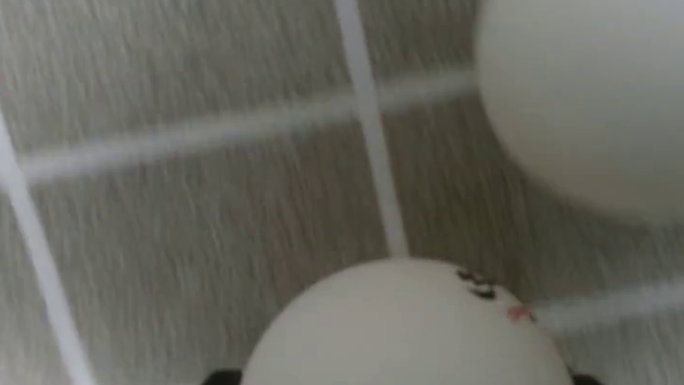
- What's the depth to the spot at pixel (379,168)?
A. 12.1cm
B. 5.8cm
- A
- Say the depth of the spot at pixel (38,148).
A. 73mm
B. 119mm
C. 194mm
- B
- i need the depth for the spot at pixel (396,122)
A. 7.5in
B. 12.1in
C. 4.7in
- C
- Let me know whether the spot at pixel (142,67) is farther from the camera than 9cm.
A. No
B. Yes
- B
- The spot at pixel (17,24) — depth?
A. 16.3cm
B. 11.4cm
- B
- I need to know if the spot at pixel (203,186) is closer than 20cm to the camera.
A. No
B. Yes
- B
